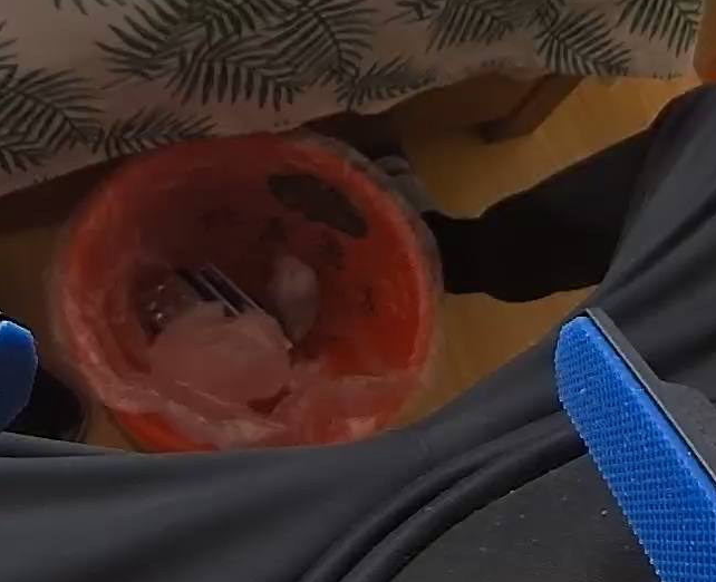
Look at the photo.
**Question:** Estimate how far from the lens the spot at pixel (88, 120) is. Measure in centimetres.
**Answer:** That's 45.7 centimetres.

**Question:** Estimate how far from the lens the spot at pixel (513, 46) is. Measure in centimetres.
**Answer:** About 59.8 centimetres.

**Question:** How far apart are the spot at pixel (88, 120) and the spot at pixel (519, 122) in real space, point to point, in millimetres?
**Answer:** Close to 690 millimetres.

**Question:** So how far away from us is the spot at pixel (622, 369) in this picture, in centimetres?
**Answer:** 10.0 centimetres, roughly.

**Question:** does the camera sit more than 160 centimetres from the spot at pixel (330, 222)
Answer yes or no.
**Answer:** no

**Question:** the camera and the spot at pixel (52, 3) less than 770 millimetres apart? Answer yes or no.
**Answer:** yes

